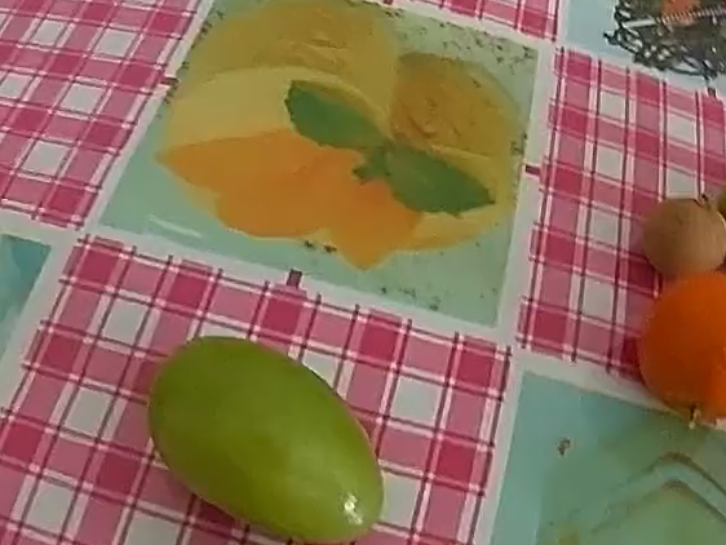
Reading the image line by line, starting at the top like a page of text, which of the green mango at (247, 428) or the small brown fruit at (685, 235) comes later? the green mango
If the picture were mirrored vertically, on which side of the small brown fruit at (685, 235) would the green mango at (247, 428) show up, right or left? left
Would pulling the green mango at (247, 428) toward the small brown fruit at (685, 235) mean dragging it to the right in the image? yes
